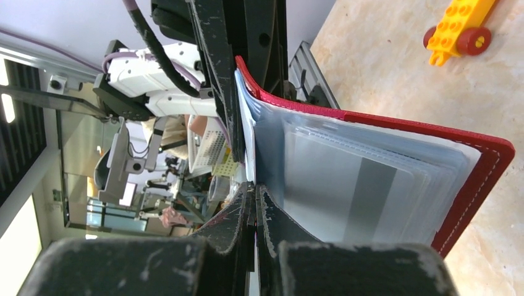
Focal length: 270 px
Q1. Is the red cover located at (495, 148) less than 8 cm away from the gripper tips or not?
1: No 2: Yes
A1. 1

Q2. Is the gripper more to the left than the red-and-yellow toy block is?
1: Yes 2: No
A2. 1

Q3. Estimate the camera's range to the red-and-yellow toy block.
1: 15.8 cm 2: 26.8 cm
A3. 2

